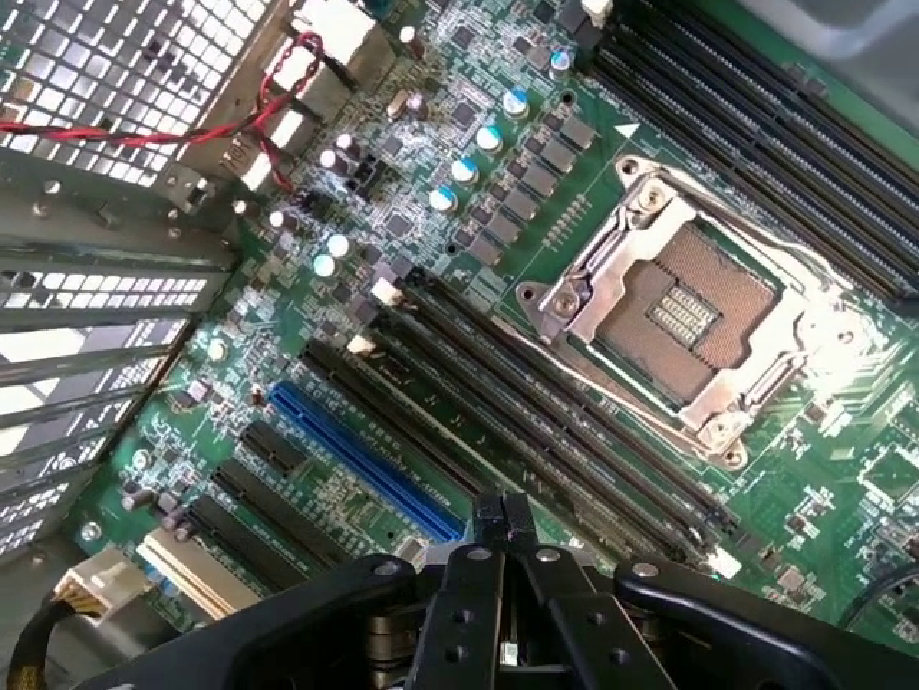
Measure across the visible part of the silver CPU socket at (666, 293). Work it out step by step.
Real size ≈ 8.2 cm
Edges: (591, 241), (789, 379)
Apparent size = √((789 - 591)² + (379 - 241)²) = 241 px
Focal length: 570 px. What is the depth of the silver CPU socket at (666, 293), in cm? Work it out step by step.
Distance = focal length · real size / apparent size = 570 · 8.2 / 241 = 19.4 cm
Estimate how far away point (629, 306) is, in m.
0.20
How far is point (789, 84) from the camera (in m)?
0.18
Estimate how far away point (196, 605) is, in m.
0.23
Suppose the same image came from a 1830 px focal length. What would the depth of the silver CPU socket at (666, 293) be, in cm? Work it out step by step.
Distance = focal length · real size / apparent size = 1830 · 8.2 / 241 = 62.3 cm
